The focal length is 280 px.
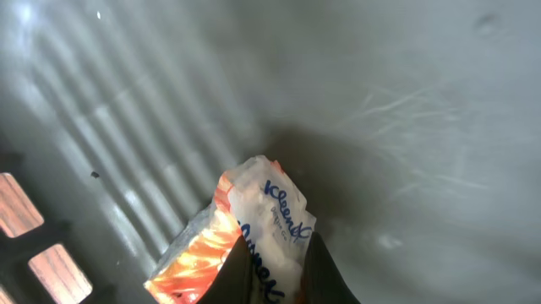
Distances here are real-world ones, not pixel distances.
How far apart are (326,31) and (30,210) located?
0.456 feet

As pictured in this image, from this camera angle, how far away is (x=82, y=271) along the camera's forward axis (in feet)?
0.379

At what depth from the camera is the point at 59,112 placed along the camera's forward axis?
123 millimetres

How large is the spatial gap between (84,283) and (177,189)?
0.175ft

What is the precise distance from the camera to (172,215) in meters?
0.126

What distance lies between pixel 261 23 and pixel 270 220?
0.248ft

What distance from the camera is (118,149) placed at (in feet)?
0.407

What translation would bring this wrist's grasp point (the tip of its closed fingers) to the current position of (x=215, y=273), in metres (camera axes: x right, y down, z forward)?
(-0.019, 0.008, -0.001)

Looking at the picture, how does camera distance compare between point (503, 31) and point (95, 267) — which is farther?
point (95, 267)

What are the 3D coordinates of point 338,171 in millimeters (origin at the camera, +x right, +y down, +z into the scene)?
(27, 8, 111)

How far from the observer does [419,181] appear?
0.106 metres

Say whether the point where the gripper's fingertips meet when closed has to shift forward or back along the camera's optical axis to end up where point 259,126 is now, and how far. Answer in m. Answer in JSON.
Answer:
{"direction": "forward", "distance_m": 0.019}

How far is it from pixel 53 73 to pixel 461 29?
0.543 ft

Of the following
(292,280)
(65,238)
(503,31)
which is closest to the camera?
(292,280)

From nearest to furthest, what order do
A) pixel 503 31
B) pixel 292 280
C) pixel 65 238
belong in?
pixel 292 280
pixel 503 31
pixel 65 238

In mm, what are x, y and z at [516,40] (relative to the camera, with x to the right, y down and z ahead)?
(82, -38, 92)

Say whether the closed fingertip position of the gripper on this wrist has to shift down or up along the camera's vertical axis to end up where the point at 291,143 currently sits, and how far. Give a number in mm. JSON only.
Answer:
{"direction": "up", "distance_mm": 38}

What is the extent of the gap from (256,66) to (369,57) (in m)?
0.043

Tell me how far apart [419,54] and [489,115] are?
33 millimetres

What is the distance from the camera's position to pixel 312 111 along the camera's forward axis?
109 mm

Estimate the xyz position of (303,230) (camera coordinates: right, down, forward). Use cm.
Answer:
(0.9, 2.3, 8.0)

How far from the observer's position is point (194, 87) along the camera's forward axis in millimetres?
115

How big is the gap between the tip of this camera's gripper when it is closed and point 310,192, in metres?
0.031

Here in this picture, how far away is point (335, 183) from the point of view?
0.113 m

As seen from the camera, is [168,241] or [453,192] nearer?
[453,192]

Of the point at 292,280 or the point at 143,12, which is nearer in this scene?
the point at 292,280

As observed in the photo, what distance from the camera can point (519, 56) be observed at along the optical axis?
9.2 cm
